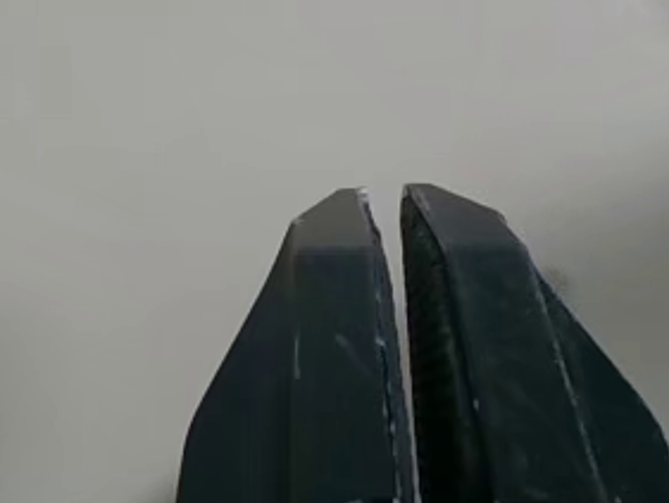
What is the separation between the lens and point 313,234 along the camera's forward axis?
0.280ft

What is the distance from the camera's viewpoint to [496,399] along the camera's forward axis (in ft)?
0.220

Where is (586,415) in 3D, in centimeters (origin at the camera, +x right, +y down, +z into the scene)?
(1.7, 1.1, 6.8)

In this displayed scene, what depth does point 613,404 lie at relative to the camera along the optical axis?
69mm

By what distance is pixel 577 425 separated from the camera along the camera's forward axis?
0.066 meters

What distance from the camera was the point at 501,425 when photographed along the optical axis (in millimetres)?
66

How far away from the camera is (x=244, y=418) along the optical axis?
2.68 inches

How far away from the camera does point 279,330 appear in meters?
0.075

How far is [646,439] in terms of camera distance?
2.64 inches

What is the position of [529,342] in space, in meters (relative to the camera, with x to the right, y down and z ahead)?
(0.014, 0.007, 0.071)

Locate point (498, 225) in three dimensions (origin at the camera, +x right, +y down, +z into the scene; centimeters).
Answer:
(1.4, -0.2, 8.4)

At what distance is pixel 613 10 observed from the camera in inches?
12.25

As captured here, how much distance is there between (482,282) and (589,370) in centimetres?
1.1
